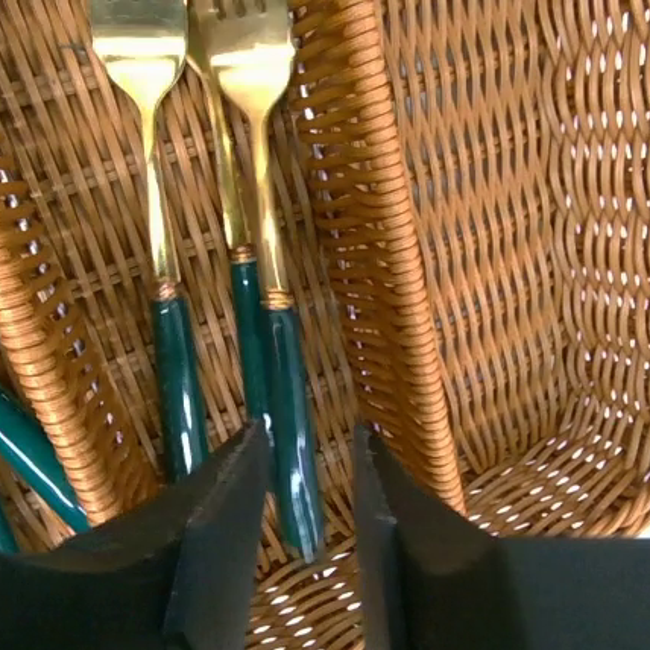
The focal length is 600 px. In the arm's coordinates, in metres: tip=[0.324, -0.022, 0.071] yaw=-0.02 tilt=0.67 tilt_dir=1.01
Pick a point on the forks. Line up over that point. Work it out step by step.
Forks: at (260, 169)
Where the gripper would land: (265, 386)
Offset right in the picture ~ 0.002 m
Offset up in the picture ~ 0.064 m
Picture right, in the arm's axes = (cos(yaw), sin(yaw)) = (cos(-0.02), sin(-0.02)) = (1.000, -0.020)
Picture up, in the arm's axes = (-sin(yaw), cos(yaw)) = (0.020, 1.000)
Move = offset right * picture right + offset up * picture up = 0.002 * (1.000, -0.020) + 0.064 * (0.020, 1.000) = (0.003, 0.064) m
Target = tip + move = (0.324, -0.022) + (0.003, 0.064) = (0.327, 0.042) m
Distance to move = sqrt(0.003**2 + 0.064**2) = 0.064 m
Lined up before moving (within 0.02 m)? 0.064 >= 0.02, so no
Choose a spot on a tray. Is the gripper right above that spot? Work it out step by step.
Tray: at (363, 228)
Where the gripper would land: (265, 386)
Offset right in the picture ~ 0.022 m
Offset up in the picture ~ 0.049 m
Picture right, in the arm's axes = (cos(yaw), sin(yaw)) = (cos(-0.02), sin(-0.02)) = (1.000, -0.020)
Picture up, in the arm's axes = (-sin(yaw), cos(yaw)) = (0.020, 1.000)
Move = offset right * picture right + offset up * picture up = 0.022 * (1.000, -0.020) + 0.049 * (0.020, 1.000) = (0.023, 0.049) m
Target = tip + move = (0.324, -0.022) + (0.023, 0.049) = (0.347, 0.027) m
Distance to move = sqrt(0.023**2 + 0.049**2) = 0.054 m
Lined up (within 0.02 m)? 0.054 >= 0.02, so no
